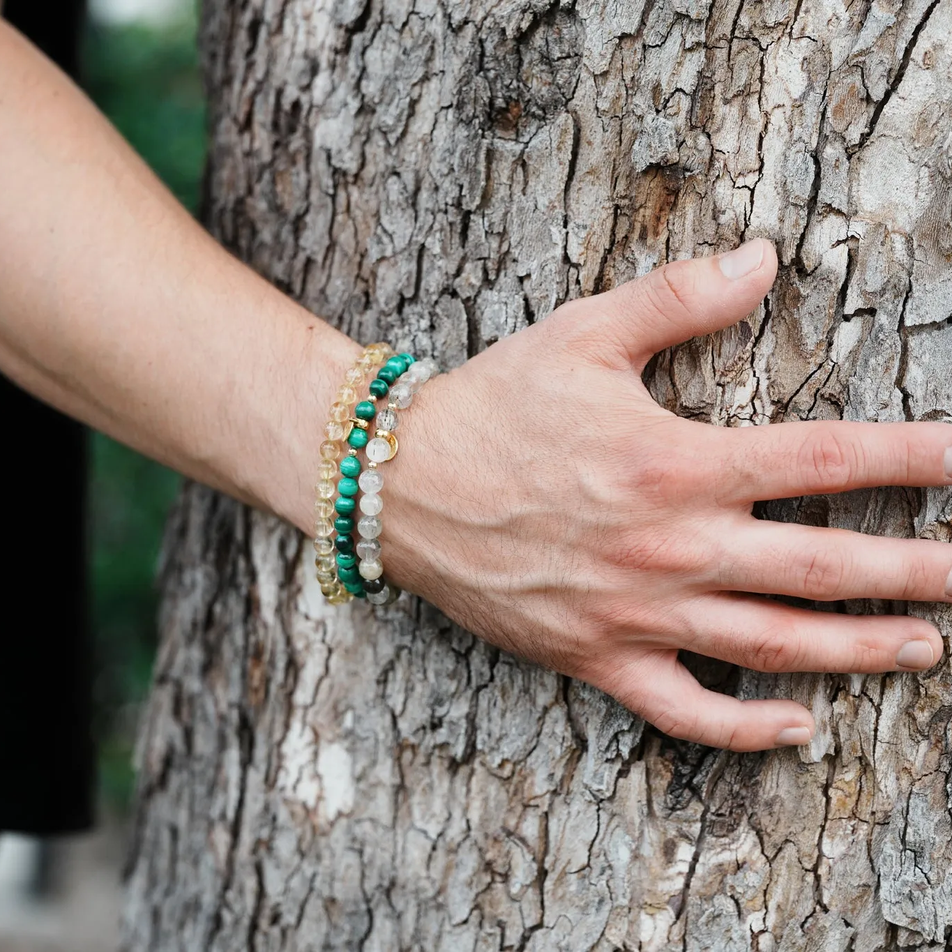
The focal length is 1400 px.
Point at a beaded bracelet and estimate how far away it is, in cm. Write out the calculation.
Location: (330, 473)
Opposite edges: (319, 590), (365, 347)
Apparent size = √((365 − 319)² + (590 − 347)²) = 247 px
Real size ≈ 7.6 cm
Depth = focal length × real size ÷ apparent size = 1400 × 7.6 ÷ 247 = 43.1 cm
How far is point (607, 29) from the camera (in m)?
0.429
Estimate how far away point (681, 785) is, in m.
0.447
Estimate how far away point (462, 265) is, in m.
0.468
